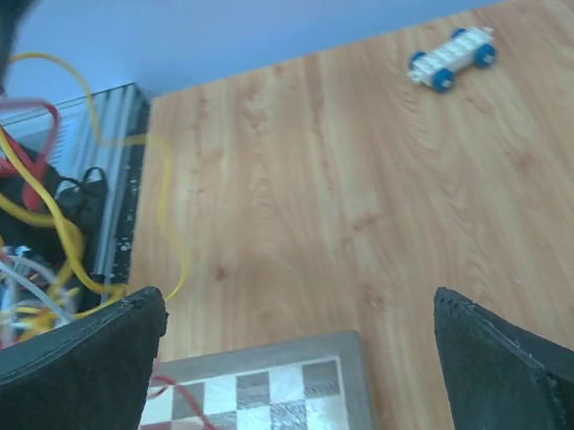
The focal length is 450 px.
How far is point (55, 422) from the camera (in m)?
0.087
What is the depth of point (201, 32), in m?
0.665
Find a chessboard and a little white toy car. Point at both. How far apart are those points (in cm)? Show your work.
Chessboard: pixel (285, 400), depth: about 38.1 cm
Little white toy car: pixel (435, 67), depth: about 54.6 cm
Difference across the image: about 39.2 cm
Depth difference = 54.6 - 38.1 = 16.5 cm
Distance = sqrt(difference across the image^2 + depth difference^2) = sqrt(39.2^2 + 16.5^2) = 42.5 cm
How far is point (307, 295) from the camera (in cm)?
45.7
